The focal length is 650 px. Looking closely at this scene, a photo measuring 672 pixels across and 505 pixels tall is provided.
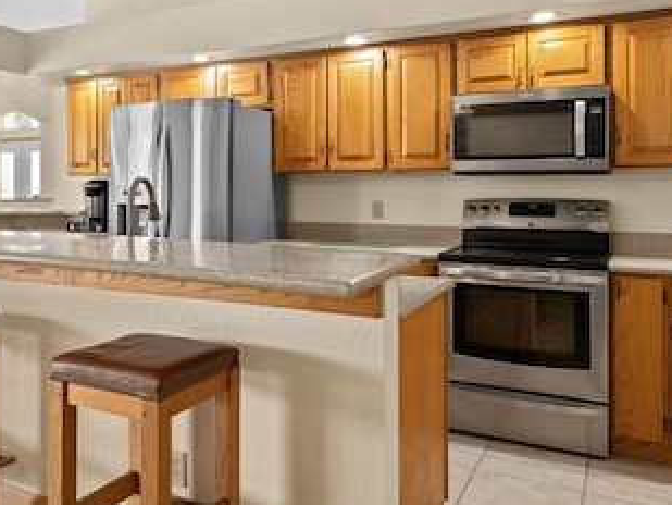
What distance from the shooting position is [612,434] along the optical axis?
3.26 m

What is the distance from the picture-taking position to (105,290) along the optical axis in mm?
2104

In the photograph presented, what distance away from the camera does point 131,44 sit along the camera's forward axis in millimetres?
4181

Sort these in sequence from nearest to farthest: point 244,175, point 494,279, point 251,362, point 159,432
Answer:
point 159,432 → point 251,362 → point 494,279 → point 244,175

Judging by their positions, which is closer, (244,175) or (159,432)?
(159,432)

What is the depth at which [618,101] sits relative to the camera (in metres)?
3.40

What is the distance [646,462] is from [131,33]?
3.78 m

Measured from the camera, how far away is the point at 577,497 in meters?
2.86

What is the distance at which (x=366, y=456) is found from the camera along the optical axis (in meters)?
1.84

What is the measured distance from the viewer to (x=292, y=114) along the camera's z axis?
4068mm

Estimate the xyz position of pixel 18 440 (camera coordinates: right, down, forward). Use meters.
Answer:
(-1.19, 0.70, 2.37)

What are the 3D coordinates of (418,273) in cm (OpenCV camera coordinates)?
(42, 10, 360)

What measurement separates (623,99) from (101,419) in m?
2.84

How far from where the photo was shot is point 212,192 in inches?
152

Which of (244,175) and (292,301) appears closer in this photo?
(292,301)

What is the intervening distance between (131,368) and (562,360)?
2293 mm

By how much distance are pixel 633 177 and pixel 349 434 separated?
250 centimetres

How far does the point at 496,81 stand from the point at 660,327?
1.43 metres

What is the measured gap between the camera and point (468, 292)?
3400mm

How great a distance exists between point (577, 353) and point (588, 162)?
933mm

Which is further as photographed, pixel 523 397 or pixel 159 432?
pixel 523 397

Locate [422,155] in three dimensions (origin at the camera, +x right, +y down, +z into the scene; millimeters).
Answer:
(479, -564, 3796)

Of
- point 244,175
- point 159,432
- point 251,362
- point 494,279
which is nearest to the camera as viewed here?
point 159,432
